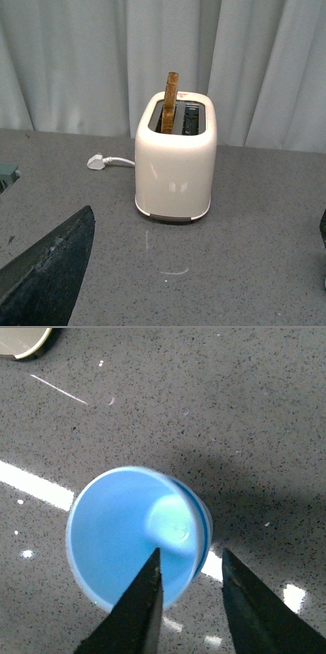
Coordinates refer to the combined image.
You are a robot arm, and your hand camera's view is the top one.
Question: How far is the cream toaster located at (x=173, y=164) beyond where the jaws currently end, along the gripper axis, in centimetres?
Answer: Around 27.3 cm to go.

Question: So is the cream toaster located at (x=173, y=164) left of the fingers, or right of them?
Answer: From what I can see, left.

